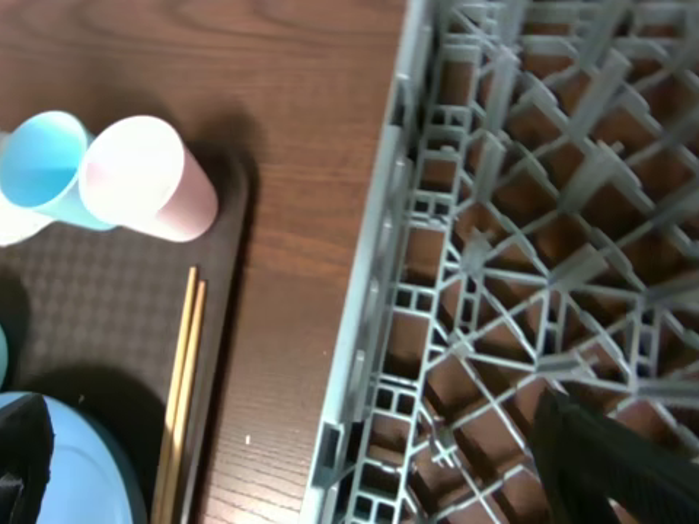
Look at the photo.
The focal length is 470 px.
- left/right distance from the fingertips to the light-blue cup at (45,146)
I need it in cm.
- About 19.0 cm left.
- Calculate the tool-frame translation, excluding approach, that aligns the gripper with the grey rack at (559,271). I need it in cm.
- It's 15.4 cm right and 5.0 cm down in the gripper's frame.
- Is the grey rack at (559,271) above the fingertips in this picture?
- Yes.
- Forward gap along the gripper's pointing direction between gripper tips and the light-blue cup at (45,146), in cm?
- About 28.5 cm.
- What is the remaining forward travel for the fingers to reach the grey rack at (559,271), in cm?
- Still 17.8 cm.
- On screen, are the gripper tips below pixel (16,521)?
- No.
